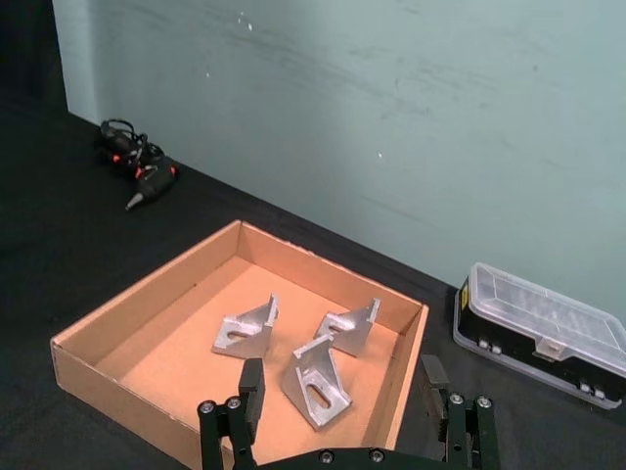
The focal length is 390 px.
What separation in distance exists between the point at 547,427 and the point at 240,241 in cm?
31.6

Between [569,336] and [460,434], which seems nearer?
[460,434]

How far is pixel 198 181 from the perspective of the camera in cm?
52.3

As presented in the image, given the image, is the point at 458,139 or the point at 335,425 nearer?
the point at 335,425

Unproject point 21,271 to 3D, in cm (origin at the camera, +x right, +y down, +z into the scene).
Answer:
(-23.6, 2.9, 30.9)

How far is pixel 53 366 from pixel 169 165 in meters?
0.301

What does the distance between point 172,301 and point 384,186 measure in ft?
1.661

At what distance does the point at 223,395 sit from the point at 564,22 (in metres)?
0.639

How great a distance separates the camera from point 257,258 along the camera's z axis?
39.1cm

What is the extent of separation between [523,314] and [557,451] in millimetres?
109

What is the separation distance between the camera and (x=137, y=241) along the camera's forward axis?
383 mm

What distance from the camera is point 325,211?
0.808 m

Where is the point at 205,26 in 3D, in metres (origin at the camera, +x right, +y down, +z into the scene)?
(-0.213, -0.419, 0.767)

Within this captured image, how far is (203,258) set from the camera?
34.3 centimetres

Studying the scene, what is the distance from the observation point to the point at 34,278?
30.7cm

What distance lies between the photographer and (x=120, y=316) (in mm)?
263

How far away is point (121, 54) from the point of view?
88.1 centimetres

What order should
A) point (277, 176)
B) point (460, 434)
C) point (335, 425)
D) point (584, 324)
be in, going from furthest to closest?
1. point (277, 176)
2. point (584, 324)
3. point (335, 425)
4. point (460, 434)

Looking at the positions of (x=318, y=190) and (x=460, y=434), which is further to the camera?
(x=318, y=190)

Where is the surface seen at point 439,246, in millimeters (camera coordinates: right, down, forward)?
(242, 20, 731)

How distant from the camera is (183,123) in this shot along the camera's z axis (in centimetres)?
87.9

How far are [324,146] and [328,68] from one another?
0.142m

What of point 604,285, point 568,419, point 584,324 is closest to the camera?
point 568,419
